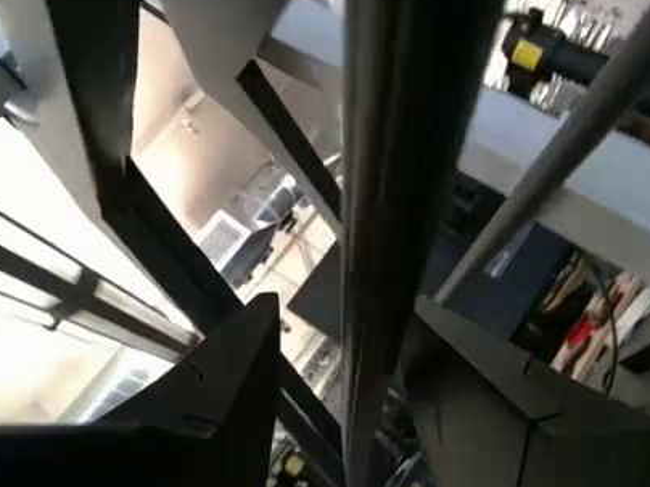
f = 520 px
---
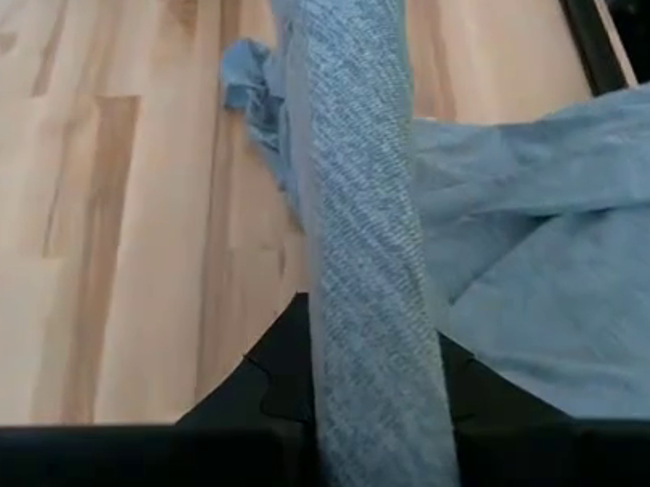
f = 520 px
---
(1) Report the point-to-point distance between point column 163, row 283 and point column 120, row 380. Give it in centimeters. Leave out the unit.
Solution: 7
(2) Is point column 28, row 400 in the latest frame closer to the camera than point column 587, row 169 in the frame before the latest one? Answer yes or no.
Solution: no
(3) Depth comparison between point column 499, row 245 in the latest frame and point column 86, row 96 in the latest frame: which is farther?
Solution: point column 86, row 96 in the latest frame
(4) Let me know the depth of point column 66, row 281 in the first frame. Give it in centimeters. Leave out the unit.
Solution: 157
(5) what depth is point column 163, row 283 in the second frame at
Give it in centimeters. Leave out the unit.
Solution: 38
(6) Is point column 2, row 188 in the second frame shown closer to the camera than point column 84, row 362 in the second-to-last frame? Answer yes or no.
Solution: yes
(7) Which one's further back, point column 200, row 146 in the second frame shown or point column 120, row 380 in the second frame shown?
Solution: point column 200, row 146 in the second frame shown
